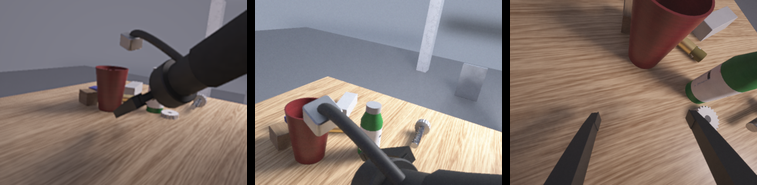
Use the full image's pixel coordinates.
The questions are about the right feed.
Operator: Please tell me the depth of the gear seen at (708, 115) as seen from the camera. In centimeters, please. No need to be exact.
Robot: About 18 cm.
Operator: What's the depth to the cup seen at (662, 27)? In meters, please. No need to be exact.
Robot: About 0.10 m.
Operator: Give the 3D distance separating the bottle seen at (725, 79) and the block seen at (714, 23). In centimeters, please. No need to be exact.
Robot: About 17 cm.
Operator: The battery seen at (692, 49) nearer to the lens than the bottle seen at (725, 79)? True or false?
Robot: False.
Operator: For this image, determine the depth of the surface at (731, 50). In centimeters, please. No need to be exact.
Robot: About 26 cm.
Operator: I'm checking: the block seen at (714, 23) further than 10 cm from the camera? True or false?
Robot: True.
